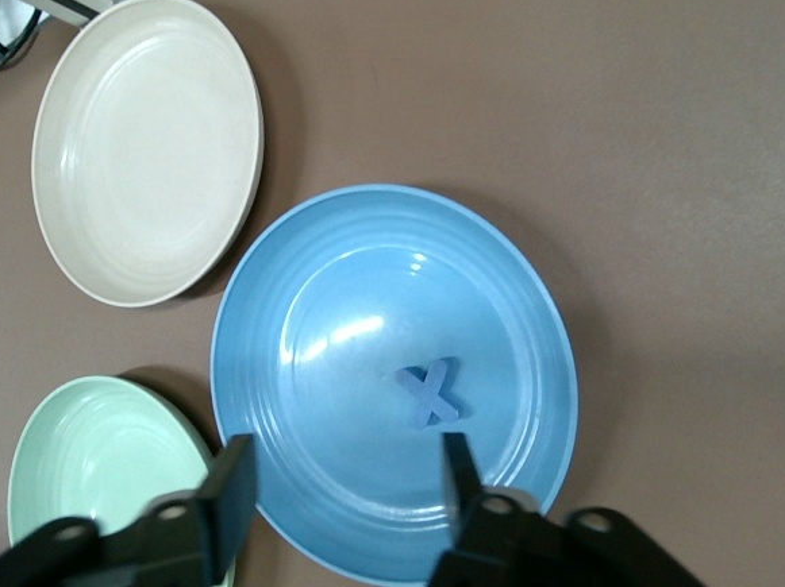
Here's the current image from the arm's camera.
If you want to line up with the green plate near 104,445, is it a left or a right move?
Answer:
Left.
Please find the distance between the blue plate near 384,323 and the gripper's fingertips.
Answer:
Roughly 11.9 cm.
If we only count the gripper's forward direction, how far is the green plate near 104,445 from the fingertips?
Answer:
Roughly 19.3 cm.
